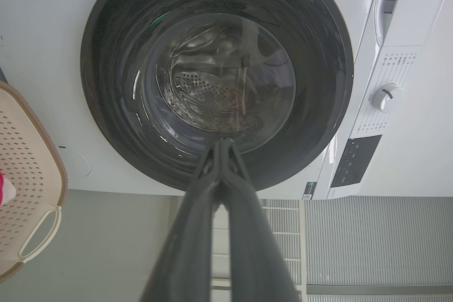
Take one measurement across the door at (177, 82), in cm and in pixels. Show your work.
Real size ≈ 48.9 cm
Edge pixels: (82, 82), (352, 82)
Size in the image = 352 - 82 = 270 px
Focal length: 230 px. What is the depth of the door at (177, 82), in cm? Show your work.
Depth = focal length · real size / size in the image = 230 · 48.9 / 270 = 41.7 cm
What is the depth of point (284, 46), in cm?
39.5
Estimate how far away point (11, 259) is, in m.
0.374
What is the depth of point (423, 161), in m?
0.570
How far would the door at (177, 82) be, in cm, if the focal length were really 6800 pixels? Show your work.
Depth = focal length · real size / size in the image = 6800 · 48.9 / 270 = 1231.6 cm
